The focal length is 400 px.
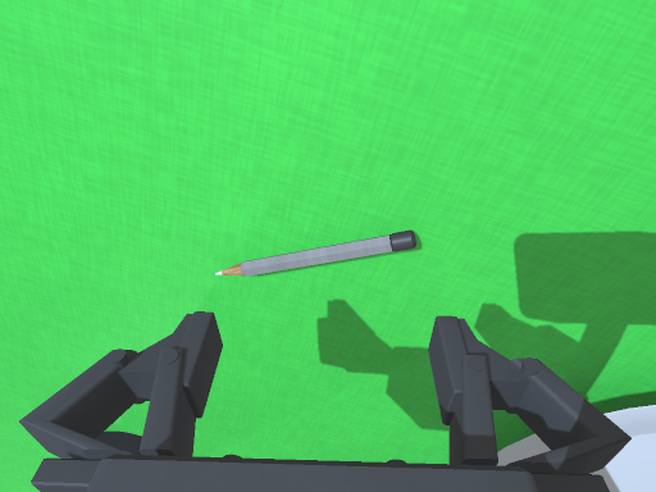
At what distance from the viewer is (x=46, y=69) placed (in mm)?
157

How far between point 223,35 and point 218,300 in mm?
137

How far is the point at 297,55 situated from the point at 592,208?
0.416ft

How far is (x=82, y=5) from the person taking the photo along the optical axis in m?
0.140

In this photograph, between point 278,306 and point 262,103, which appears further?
point 278,306

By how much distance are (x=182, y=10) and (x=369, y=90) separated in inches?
2.74

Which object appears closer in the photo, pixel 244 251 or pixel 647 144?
pixel 647 144

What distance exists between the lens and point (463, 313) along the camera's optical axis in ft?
0.659

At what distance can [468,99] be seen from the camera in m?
0.139

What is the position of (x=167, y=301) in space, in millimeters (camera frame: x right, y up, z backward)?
(-94, -32, -232)

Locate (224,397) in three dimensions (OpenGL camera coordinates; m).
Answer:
(-0.074, -0.109, -0.287)

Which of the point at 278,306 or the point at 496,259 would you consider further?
the point at 278,306

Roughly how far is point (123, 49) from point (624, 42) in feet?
0.555

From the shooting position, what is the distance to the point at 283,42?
0.137 meters

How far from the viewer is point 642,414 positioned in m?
0.200

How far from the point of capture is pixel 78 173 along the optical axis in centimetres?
18.5

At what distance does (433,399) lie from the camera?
0.815 feet

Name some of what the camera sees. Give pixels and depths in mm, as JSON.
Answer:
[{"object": "pencil", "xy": [324, 254], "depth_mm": 182}]
